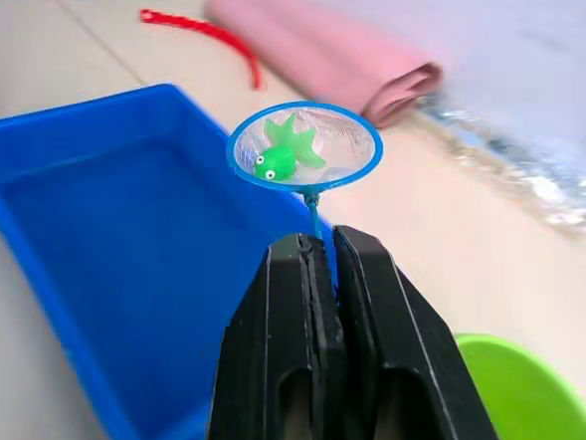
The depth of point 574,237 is 0.517 metres.
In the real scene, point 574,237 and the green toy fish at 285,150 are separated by 0.516 metres, point to point.
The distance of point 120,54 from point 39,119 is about 0.330 metres.
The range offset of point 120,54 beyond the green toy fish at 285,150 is 0.419 metres.
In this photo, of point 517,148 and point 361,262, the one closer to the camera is point 361,262.
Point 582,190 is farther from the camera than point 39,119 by 0.229 metres.
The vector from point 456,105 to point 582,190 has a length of 0.237 metres.
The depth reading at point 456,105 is 0.664 metres.
